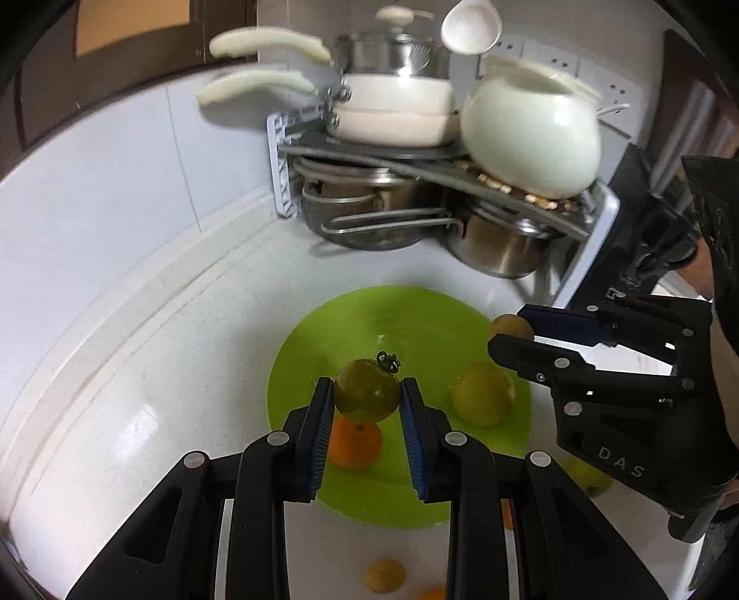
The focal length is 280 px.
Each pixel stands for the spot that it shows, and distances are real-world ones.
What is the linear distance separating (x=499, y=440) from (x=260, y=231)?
39.3 cm

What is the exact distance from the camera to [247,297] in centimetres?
30.0

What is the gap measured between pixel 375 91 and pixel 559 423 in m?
0.317

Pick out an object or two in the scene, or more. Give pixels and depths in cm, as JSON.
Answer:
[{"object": "corner rack", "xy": [452, 180], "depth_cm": 24.1}, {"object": "yellow-green fruit", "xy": [483, 393], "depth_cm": 18.3}, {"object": "white jug", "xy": [531, 139], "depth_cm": 17.4}, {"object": "kiwi", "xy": [511, 327], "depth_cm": 14.3}, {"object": "lime-green plate", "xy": [416, 319], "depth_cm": 27.5}, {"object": "green tomato", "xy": [367, 391], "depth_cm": 10.7}]

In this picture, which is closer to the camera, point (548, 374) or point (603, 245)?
point (548, 374)

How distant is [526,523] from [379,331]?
0.735 feet

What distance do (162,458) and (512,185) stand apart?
0.400 meters

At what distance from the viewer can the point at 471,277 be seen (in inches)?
13.29

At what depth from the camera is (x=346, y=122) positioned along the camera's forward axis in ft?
0.866

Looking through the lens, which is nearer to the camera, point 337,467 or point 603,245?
point 337,467

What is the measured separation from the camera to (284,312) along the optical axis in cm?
28.8

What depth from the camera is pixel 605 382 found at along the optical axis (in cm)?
7.7

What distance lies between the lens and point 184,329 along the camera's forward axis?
10.47 inches

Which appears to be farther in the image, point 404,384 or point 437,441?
point 404,384

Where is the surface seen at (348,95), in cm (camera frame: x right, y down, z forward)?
(-2.0, -23.9, 24.4)

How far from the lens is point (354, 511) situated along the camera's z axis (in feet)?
0.500

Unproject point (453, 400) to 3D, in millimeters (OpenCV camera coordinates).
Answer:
(66, 65, 201)

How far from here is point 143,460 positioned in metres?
0.167
